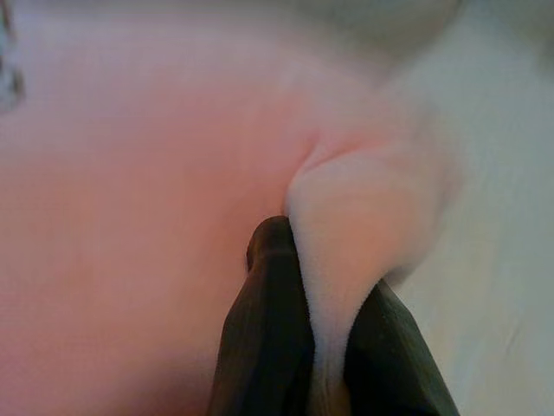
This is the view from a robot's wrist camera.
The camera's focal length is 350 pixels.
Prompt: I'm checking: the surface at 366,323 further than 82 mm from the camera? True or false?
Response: False.

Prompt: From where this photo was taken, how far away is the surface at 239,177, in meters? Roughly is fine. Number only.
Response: 0.11

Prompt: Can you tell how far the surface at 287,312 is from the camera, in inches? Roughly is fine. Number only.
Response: 2

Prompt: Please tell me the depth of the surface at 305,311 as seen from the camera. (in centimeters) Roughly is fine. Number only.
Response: 6

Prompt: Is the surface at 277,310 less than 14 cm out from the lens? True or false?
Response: True.

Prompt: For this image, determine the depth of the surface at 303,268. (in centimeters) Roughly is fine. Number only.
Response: 7

